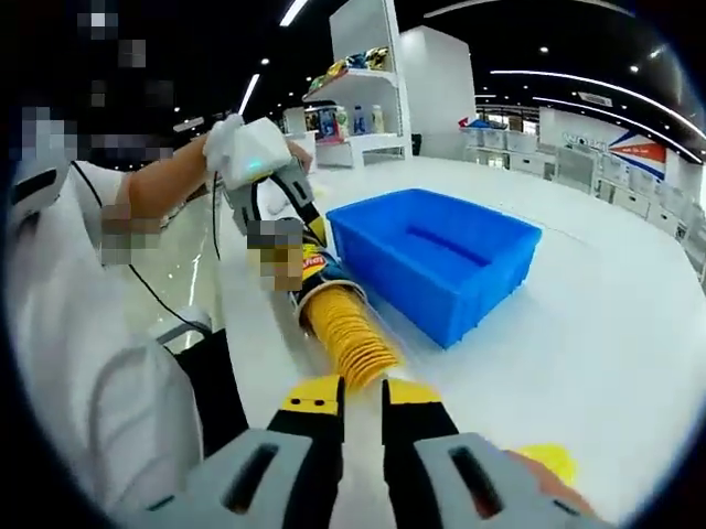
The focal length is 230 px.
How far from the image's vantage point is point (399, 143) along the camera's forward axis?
1.154m

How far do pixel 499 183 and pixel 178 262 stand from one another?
3500 mm

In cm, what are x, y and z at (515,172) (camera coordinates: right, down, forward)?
(70.8, -43.9, 86.3)

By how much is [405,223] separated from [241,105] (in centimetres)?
622.4

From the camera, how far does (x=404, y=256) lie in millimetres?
190

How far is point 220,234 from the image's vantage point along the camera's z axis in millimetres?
542

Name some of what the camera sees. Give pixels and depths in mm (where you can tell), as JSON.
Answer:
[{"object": "yellow lid", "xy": [545, 461]}, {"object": "box", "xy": [436, 254], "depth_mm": 323}, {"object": "chips", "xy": [348, 336], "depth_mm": 149}]

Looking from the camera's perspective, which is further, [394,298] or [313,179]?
[313,179]

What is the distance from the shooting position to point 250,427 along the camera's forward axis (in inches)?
5.41

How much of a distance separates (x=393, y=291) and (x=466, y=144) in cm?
267.7

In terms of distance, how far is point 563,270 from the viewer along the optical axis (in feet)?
0.827

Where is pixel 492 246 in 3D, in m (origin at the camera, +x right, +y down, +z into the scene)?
(0.167, -0.025, 0.272)

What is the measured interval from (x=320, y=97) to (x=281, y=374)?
65.27 inches

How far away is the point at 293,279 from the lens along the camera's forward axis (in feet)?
0.655

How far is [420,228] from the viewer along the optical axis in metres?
0.382

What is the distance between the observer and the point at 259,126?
17.9 centimetres

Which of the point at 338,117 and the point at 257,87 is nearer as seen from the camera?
the point at 338,117

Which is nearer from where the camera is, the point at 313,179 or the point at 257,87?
the point at 313,179
